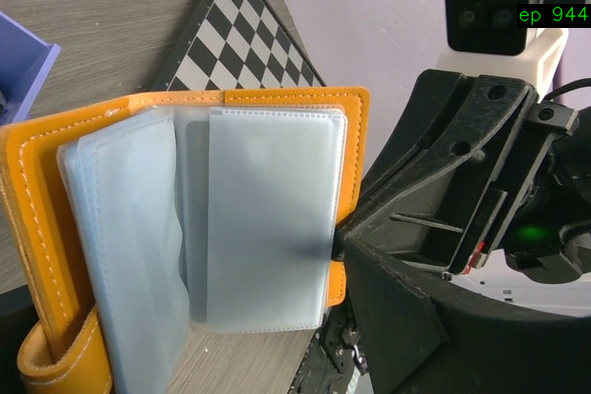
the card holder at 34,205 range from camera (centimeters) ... 6.6
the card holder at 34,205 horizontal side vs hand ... left
